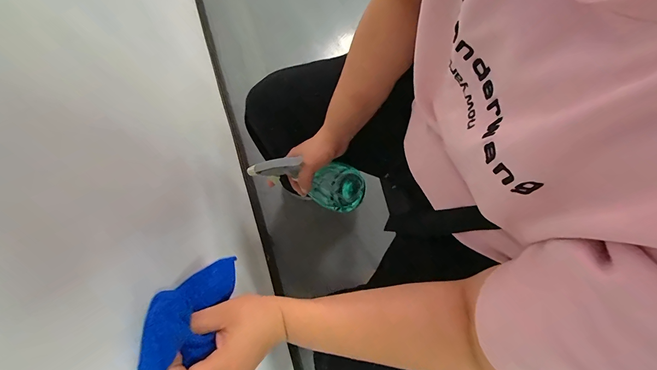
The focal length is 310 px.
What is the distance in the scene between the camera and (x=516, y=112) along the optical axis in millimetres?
211

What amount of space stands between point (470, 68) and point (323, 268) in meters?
0.784

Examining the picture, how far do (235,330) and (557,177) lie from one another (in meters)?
0.266

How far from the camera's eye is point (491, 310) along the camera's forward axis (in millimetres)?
239

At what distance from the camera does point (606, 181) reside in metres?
0.150

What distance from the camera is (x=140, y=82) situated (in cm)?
80.7

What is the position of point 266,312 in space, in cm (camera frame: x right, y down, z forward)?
(-5.8, 12.0, 29.0)

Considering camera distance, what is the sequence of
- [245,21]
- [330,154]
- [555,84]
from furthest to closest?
[245,21], [330,154], [555,84]

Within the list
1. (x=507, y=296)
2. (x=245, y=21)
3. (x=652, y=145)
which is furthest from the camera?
(x=245, y=21)

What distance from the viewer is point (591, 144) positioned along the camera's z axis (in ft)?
0.521

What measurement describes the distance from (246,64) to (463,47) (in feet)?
3.064

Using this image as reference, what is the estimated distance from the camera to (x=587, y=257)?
168 millimetres

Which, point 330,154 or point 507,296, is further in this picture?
point 330,154

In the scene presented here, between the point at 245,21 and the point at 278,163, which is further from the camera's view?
the point at 245,21

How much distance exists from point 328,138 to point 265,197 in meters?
0.581

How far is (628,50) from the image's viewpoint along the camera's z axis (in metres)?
0.151

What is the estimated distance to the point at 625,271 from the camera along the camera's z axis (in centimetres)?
14.9

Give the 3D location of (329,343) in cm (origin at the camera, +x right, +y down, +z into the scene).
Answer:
(0.1, 15.7, 30.6)

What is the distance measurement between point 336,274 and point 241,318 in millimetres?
671

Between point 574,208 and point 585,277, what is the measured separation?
0.038 m

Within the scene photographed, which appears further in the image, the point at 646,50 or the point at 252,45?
the point at 252,45

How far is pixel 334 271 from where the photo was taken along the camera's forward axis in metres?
0.932

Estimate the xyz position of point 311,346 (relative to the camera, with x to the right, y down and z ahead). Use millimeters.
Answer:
(-17, 159, 305)
